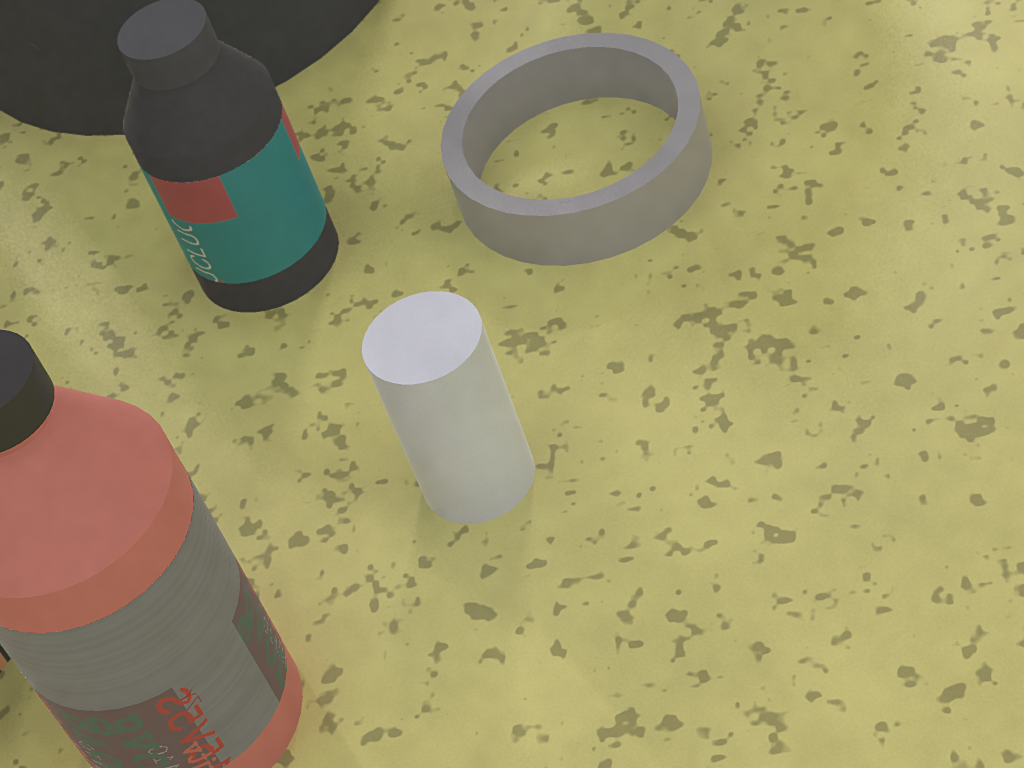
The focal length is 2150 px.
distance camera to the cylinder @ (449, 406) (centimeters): 62.0
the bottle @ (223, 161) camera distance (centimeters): 69.5
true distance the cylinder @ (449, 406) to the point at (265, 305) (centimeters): 14.4
